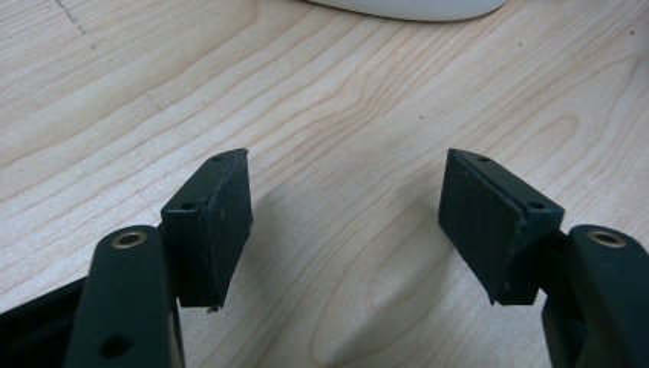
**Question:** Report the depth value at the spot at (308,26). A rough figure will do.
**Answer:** Approximately 14 cm.

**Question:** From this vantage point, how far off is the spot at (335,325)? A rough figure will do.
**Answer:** The depth is 9 cm.

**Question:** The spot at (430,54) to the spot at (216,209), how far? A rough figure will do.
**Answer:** That's roughly 11 cm.

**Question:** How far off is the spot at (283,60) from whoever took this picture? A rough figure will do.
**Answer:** The spot at (283,60) sits about 13 cm away.

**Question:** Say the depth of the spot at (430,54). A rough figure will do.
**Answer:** The depth is 14 cm.

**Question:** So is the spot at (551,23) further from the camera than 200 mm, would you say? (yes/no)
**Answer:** no

